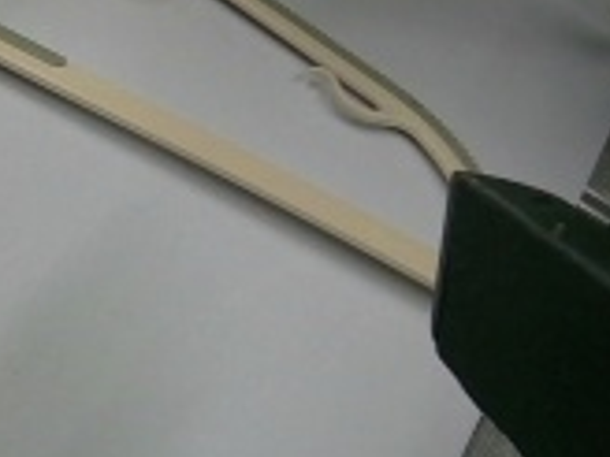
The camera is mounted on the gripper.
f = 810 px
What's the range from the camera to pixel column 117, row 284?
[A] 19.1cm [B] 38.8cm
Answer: [A]
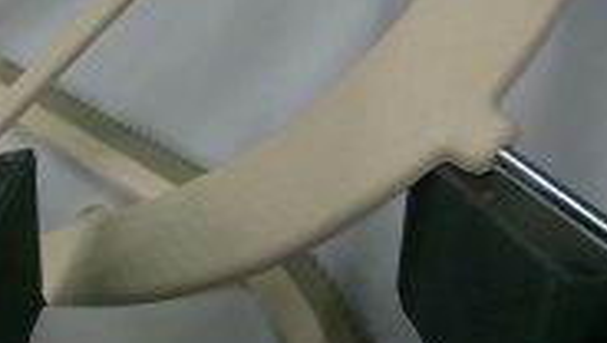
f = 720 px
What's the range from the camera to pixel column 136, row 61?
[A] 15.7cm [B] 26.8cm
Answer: [A]
